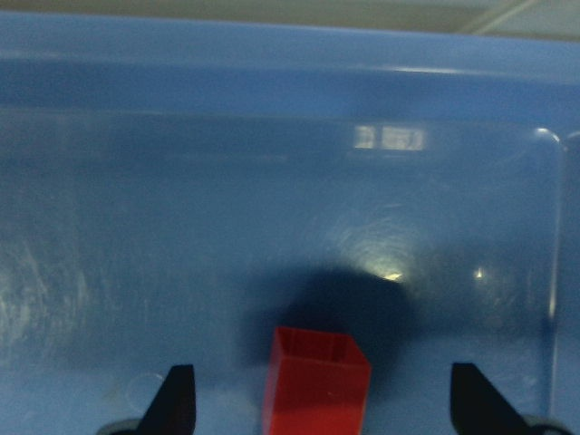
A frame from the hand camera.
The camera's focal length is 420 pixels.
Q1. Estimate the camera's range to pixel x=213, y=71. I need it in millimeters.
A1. about 130 mm

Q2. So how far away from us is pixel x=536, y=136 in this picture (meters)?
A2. about 0.179 m

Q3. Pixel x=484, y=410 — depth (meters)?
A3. about 0.120 m

